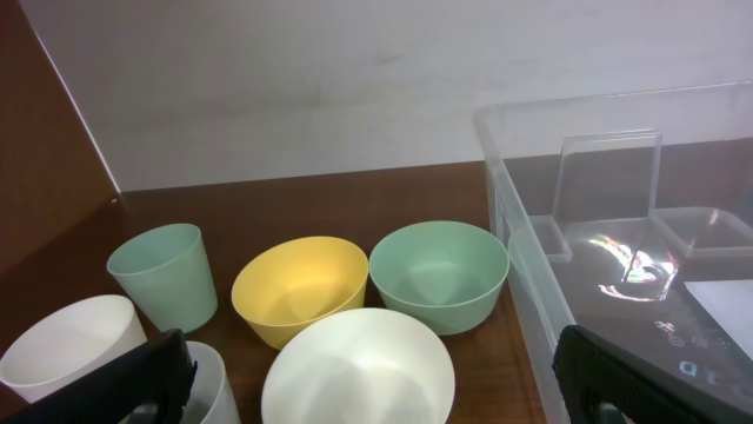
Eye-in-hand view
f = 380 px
**Question:** Which half of the photo would you search to find the pale green cup at (158,249), left or right?
**Answer:** left

**Question:** If the camera photo were rotated 360 degrees, which side of the mint cup at (440,260) would the pale green cup at (158,249) appear on: left or right?
**Answer:** left

